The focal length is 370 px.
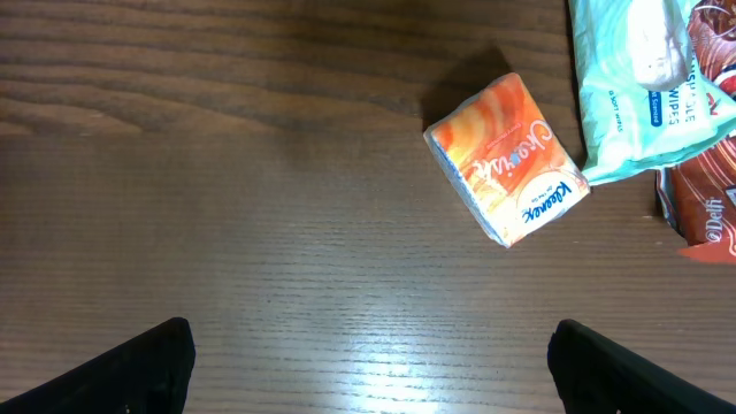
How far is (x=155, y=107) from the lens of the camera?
20.3cm

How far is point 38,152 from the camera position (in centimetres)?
20.5

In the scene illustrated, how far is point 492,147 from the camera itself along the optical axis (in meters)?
0.179

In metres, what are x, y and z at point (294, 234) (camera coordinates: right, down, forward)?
(-0.044, 0.015, 0.215)

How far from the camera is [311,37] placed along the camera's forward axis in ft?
0.655

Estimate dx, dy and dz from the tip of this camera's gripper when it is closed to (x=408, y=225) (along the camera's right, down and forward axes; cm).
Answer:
(2.2, -2.3, 12.0)

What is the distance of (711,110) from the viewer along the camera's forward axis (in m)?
0.170

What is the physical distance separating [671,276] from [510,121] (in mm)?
148

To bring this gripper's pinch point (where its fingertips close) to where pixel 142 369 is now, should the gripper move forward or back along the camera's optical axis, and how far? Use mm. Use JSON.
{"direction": "back", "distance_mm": 20}

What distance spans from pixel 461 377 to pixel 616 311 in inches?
4.05

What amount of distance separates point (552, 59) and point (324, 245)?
0.164m

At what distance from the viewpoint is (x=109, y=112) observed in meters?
0.203

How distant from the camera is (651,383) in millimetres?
63

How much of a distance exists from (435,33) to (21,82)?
0.225 m

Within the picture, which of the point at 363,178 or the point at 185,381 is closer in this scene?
the point at 185,381

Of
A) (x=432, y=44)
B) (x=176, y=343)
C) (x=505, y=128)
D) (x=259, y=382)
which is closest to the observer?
(x=176, y=343)

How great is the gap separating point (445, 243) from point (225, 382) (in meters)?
0.158

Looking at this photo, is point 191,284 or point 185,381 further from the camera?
point 191,284

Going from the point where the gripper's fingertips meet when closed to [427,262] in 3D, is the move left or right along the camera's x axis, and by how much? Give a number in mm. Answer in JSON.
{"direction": "right", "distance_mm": 34}

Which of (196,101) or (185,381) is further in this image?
(196,101)

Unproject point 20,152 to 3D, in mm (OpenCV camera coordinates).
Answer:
(-194, -31, 205)

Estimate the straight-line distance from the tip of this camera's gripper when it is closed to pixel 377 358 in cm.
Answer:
14.3

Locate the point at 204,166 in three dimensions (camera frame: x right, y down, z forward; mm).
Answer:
(-93, -23, 208)

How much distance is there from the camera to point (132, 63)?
0.654ft

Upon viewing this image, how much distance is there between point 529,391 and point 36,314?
30.1 cm

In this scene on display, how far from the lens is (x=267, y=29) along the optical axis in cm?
19.9

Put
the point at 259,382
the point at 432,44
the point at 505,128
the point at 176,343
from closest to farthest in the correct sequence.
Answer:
the point at 176,343, the point at 505,128, the point at 432,44, the point at 259,382
